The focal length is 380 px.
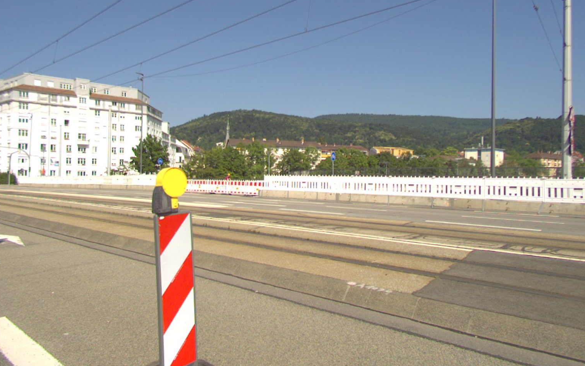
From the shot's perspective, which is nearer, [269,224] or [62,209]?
[269,224]

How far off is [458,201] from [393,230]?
10.7 meters

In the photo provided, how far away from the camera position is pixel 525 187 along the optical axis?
16.6 metres

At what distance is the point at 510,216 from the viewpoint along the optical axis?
15.3 metres

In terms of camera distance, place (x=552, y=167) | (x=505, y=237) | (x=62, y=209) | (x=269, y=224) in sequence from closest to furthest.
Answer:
(x=505, y=237)
(x=269, y=224)
(x=62, y=209)
(x=552, y=167)

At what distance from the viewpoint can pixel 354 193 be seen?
70.1ft

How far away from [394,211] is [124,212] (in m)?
10.7

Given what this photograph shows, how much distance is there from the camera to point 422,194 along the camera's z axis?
63.0 feet

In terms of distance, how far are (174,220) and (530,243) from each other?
800 centimetres

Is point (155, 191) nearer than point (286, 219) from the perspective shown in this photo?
No

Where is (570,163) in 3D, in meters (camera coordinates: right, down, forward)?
(12.70, -0.90, 18.54)

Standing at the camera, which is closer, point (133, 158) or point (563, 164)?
point (563, 164)

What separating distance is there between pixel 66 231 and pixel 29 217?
3208mm

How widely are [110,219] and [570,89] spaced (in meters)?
20.4

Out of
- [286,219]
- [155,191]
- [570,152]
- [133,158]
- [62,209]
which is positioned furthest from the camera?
[133,158]

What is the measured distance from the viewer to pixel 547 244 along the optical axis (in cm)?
727

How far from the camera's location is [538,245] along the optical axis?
284 inches

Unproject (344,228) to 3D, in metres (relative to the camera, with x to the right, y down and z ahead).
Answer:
(1.18, 1.02, 9.06)

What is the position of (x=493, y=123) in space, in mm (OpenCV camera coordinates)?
(10391, -3033, 20609)

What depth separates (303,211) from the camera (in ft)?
51.0

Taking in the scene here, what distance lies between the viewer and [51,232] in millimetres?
8895

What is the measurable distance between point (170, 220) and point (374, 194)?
12.9 meters

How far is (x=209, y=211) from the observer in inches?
507
